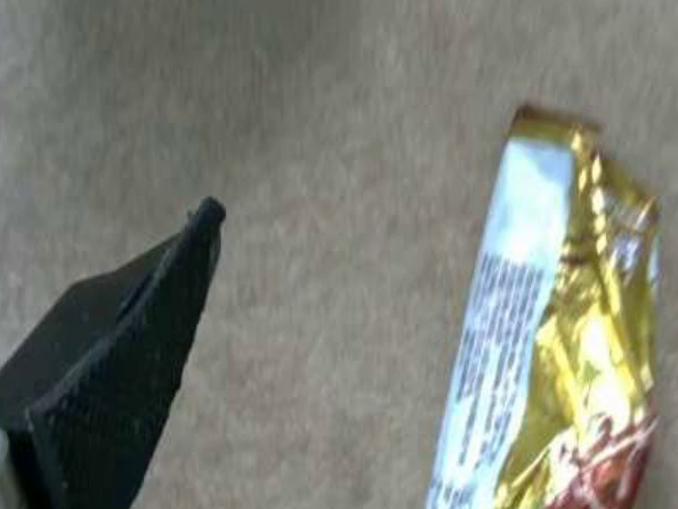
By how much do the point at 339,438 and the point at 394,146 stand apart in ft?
0.327

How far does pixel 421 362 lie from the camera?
22.8 centimetres

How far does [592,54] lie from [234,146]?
0.171 m

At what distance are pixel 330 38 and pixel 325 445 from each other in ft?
0.477

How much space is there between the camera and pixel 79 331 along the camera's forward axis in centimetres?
9.0

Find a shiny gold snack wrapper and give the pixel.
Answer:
[554,380]

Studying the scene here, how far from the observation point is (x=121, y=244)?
279 mm

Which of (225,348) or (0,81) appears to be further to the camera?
(0,81)

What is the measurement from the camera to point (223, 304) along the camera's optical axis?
25.9 centimetres

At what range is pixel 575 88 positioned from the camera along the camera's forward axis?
234 mm

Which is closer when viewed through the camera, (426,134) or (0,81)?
(426,134)

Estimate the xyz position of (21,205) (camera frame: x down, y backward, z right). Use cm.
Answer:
(-1.8, -29.9, -15.6)

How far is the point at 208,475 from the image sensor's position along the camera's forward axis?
244 mm

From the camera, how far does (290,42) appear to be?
0.279m

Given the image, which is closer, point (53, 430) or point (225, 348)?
point (53, 430)

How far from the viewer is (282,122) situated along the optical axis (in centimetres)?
27.1

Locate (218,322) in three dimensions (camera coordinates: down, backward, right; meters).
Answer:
(0.023, -0.258, -0.052)

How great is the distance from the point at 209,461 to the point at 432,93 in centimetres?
15.6
